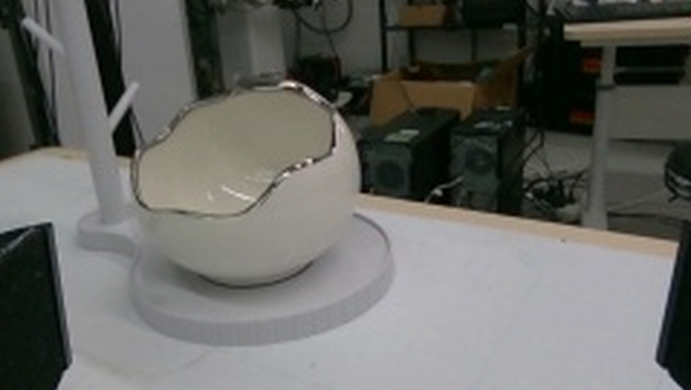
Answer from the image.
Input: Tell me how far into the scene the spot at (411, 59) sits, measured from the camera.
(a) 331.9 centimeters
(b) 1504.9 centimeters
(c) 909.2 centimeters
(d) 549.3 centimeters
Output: (a)
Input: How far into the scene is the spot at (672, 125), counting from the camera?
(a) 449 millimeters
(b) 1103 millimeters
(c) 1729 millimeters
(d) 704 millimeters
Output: (c)
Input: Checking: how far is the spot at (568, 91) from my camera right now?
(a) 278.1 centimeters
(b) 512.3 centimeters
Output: (a)
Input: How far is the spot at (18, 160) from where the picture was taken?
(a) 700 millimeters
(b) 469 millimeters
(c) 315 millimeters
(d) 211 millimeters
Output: (a)
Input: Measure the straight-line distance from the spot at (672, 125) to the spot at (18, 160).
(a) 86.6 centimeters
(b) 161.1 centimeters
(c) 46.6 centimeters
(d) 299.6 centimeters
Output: (b)
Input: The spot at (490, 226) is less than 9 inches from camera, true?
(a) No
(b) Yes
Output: (a)
